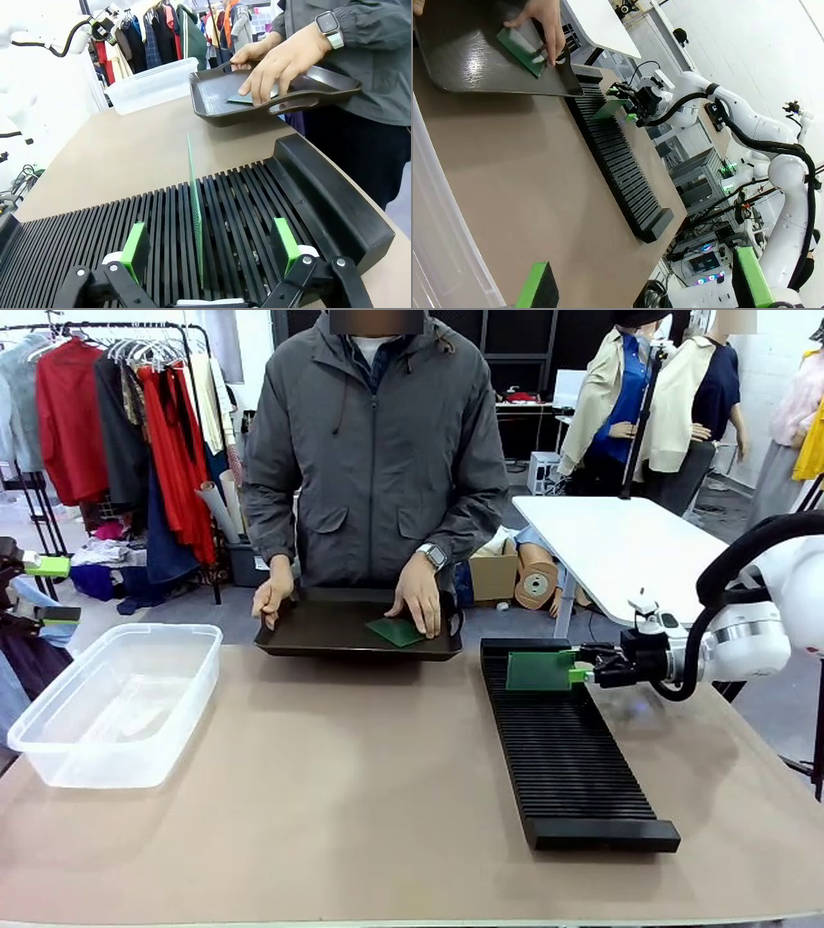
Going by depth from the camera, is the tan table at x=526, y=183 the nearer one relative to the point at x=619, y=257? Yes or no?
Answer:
yes
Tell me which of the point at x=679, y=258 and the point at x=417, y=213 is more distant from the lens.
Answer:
point at x=679, y=258
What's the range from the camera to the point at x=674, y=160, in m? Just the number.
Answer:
2.569
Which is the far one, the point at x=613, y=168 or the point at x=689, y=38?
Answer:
point at x=689, y=38
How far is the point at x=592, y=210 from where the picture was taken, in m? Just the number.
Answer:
0.702
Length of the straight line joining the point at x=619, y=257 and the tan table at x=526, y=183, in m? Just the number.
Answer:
0.286
